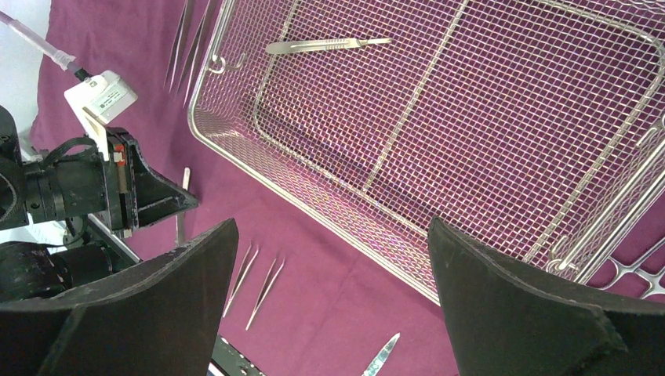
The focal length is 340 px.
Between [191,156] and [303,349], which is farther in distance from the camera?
[191,156]

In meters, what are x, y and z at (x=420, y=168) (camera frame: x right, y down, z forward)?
(0.078, -0.019, 0.311)

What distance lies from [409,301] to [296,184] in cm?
15.8

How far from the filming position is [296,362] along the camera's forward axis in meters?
0.391

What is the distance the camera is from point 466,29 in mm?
283

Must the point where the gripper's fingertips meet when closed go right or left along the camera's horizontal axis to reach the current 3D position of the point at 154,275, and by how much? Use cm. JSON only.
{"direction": "left", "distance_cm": 4.4}

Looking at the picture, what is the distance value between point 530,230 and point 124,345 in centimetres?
29.6

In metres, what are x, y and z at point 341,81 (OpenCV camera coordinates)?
(0.006, -0.106, 0.333)

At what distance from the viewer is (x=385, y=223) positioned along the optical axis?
329 mm

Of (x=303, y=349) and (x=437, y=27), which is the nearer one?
(x=437, y=27)

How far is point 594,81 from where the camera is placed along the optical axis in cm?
25.2

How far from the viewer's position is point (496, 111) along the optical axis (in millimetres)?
280

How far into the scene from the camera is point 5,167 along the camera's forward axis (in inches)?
9.68

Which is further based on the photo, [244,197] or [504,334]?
[244,197]

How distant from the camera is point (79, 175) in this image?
308 millimetres

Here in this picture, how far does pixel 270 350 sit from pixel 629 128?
0.412 metres

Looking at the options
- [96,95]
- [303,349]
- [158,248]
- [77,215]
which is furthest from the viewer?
[158,248]

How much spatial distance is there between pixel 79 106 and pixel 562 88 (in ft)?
1.294

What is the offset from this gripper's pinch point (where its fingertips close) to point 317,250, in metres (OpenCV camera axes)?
(-0.017, 0.050, 0.214)

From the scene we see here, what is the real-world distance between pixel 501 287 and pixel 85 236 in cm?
61.7

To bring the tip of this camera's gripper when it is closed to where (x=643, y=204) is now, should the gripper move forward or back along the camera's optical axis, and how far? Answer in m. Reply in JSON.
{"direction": "forward", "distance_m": 0.044}

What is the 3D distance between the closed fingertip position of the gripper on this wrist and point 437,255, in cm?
4.6

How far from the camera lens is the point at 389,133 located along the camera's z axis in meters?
0.319

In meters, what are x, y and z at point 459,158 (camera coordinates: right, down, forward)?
(0.109, -0.026, 0.296)

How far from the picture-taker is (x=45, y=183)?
0.291 meters

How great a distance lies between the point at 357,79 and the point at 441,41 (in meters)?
0.082

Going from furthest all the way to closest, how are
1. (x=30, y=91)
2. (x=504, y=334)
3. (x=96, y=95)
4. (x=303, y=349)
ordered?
(x=30, y=91)
(x=303, y=349)
(x=96, y=95)
(x=504, y=334)
